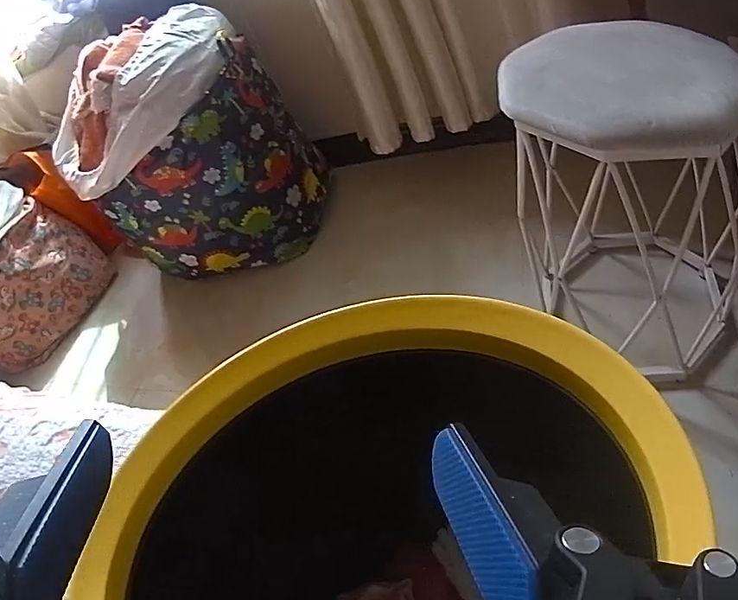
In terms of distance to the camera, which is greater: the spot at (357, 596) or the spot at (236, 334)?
spot at (236, 334)
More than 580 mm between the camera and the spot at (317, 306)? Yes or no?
Yes.
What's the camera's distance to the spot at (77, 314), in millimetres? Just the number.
1359
